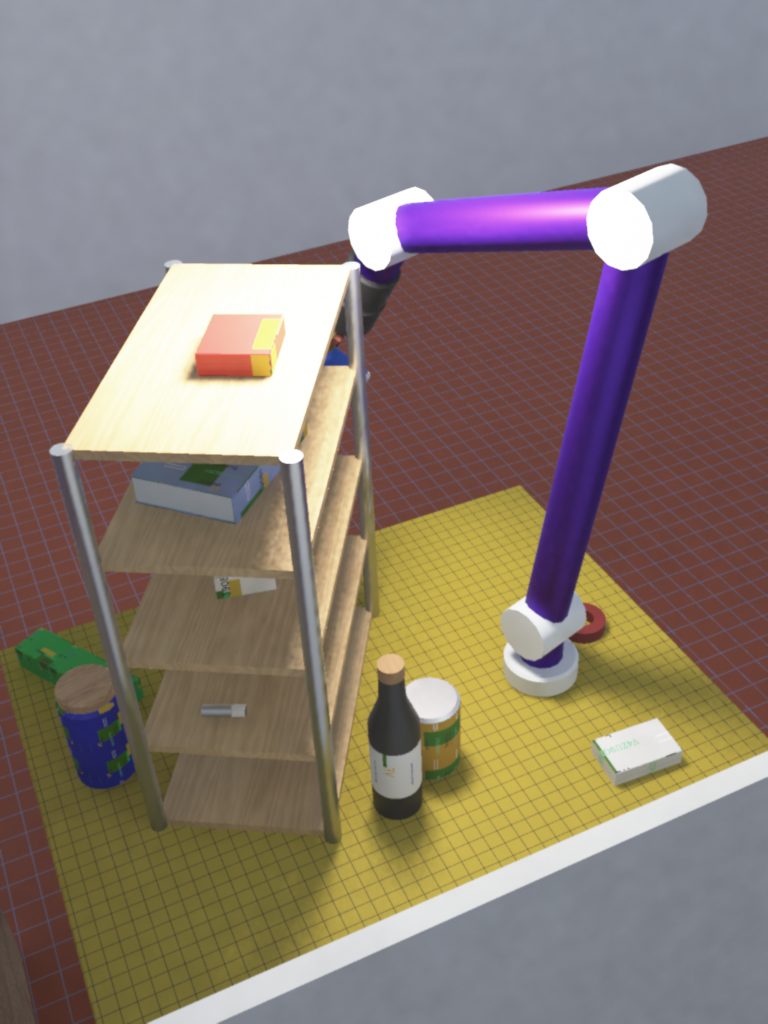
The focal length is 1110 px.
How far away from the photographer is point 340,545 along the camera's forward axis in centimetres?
129.9

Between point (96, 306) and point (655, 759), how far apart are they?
3.121 m

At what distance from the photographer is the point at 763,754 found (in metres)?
0.879

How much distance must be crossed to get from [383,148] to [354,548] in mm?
3047

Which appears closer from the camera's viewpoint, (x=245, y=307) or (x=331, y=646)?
(x=245, y=307)

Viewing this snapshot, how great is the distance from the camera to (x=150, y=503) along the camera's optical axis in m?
1.154

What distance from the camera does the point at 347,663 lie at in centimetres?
151.8

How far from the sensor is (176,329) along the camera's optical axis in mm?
1176

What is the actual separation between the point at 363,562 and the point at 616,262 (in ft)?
1.944

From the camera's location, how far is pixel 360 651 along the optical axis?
153.5cm

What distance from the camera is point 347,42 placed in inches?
154.16

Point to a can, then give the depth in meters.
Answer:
[437, 725], 1.304 meters

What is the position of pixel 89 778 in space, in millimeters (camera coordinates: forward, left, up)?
(1361, 360, -325)

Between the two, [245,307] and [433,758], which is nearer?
[245,307]

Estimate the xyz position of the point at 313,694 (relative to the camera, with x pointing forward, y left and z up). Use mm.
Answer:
(1148, 73, -188)

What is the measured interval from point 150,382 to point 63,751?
57.9 centimetres

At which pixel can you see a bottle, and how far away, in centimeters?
(394, 744), 124.1 centimeters

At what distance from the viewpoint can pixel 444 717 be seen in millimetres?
1304
